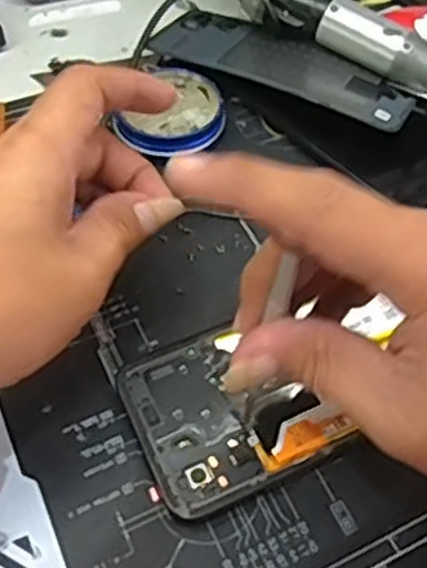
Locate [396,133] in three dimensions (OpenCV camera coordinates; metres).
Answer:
(0.104, -0.086, 0.435)

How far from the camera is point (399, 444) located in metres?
0.26

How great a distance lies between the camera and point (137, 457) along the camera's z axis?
342 mm

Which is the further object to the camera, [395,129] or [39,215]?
[395,129]

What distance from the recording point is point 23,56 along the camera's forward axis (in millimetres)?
506

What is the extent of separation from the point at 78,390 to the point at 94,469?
38 mm

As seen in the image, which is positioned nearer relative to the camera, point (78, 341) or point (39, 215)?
point (39, 215)

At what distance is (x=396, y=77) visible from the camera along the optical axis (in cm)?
47.4

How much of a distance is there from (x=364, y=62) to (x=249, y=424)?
25.3cm

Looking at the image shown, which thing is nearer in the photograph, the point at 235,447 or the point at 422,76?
the point at 235,447

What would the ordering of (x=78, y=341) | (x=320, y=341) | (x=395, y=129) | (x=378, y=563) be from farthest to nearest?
(x=395, y=129) → (x=78, y=341) → (x=378, y=563) → (x=320, y=341)

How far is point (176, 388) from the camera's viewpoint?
0.35 m

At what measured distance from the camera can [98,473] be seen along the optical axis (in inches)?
13.33

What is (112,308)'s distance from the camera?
387 millimetres

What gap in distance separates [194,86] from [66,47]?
0.344 feet

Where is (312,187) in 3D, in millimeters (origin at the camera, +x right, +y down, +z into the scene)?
(30, -29, 233)

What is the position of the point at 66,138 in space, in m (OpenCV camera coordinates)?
(-0.056, -0.056, 0.300)

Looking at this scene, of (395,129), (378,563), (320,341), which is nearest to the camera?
(320,341)

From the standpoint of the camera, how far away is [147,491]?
13.09 inches

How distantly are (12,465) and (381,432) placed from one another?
0.534 feet

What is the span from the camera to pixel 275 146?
1.501 ft

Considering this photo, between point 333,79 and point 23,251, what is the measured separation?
0.897ft

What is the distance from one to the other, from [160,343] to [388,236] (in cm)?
16.8
